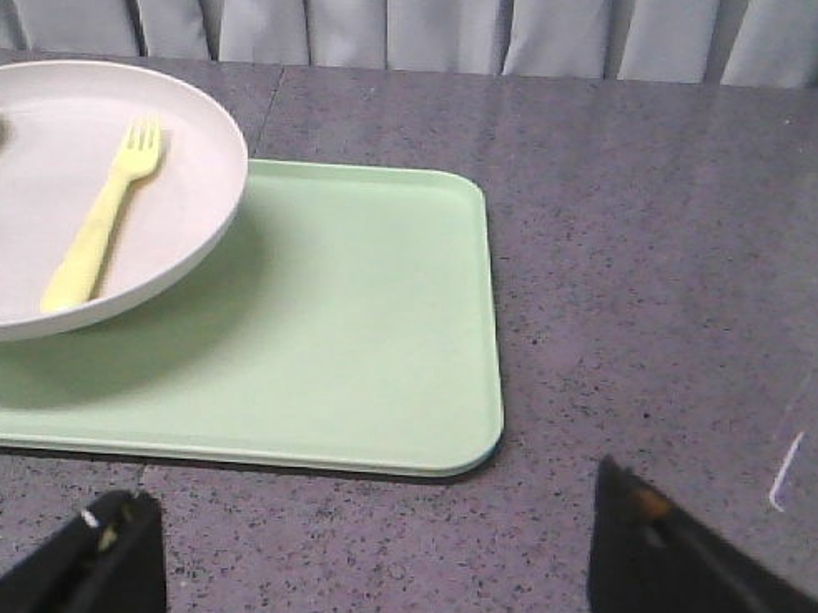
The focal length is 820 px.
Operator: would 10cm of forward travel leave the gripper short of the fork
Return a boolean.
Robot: true
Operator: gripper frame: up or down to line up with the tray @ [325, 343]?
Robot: In the tool frame, the vertical direction toward the tray @ [325, 343] is down.
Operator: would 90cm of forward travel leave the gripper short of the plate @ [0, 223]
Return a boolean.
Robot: false
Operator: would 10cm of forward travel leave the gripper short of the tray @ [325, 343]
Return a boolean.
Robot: true
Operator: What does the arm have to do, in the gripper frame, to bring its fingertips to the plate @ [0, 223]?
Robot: It's 21.4cm to the left, 4.6cm down and 37.4cm forward.
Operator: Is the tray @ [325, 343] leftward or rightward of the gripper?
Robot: I'd say left.
